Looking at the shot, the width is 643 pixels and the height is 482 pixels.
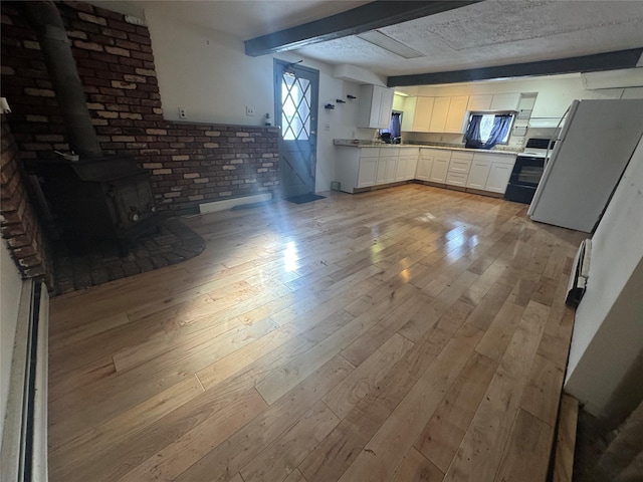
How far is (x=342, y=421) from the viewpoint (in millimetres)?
1096

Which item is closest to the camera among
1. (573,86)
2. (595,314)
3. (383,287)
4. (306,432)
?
(306,432)

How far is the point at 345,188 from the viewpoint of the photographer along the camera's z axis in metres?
5.14

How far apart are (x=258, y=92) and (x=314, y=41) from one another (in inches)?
49.0

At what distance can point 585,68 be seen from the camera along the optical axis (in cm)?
333

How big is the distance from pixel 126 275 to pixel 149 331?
0.77 m

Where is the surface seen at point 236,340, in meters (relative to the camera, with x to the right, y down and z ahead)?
(-0.49, 0.58, 1.48)

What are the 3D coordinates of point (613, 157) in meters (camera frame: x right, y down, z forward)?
(3.57, -1.03, 3.11)

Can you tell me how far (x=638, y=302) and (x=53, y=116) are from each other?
13.4 ft

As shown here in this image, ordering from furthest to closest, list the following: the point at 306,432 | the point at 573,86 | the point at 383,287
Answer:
the point at 573,86, the point at 383,287, the point at 306,432

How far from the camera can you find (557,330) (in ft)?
5.50

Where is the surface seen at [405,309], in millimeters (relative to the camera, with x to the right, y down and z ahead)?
(595, 488, 1807)

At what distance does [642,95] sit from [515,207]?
206cm

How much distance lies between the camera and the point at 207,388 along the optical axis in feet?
3.96

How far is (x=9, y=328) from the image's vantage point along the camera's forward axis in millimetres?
1183

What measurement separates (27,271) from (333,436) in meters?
2.09

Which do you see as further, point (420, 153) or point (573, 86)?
point (420, 153)

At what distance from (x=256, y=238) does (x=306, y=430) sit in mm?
2065

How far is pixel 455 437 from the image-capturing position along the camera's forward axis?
105cm

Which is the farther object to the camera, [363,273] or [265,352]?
[363,273]

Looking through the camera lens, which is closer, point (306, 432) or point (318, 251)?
point (306, 432)

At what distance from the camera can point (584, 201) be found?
3.39 m

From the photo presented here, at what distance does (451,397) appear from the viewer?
1.22 metres
